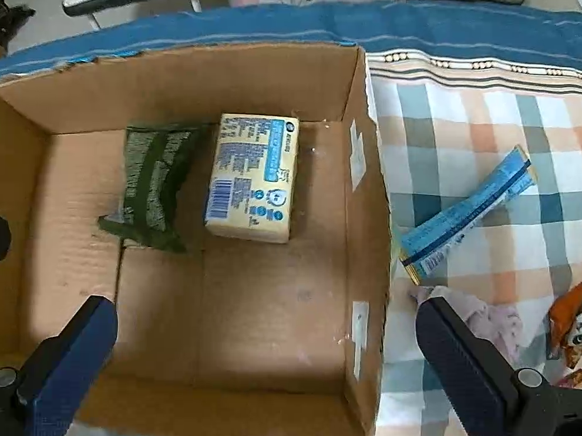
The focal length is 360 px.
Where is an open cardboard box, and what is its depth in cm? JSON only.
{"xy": [371, 209], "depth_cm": 21.6}
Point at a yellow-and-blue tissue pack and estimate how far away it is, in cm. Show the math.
Location: (252, 176)
Endpoints: (245, 239), (257, 115)
Span in the image = √((257 - 245)² + (239 - 115)²) = 125 px
Physical span ≈ 9.4 cm
Distance from the camera = focal length × physical span / span in the image = 360 × 9.4 / 125 = 27.1 cm
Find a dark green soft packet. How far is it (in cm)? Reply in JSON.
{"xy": [156, 183], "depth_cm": 26.8}
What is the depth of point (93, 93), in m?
0.27
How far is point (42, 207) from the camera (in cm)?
32.1
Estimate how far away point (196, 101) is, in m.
0.29
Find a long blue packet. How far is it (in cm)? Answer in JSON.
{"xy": [467, 212], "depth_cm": 27.2}
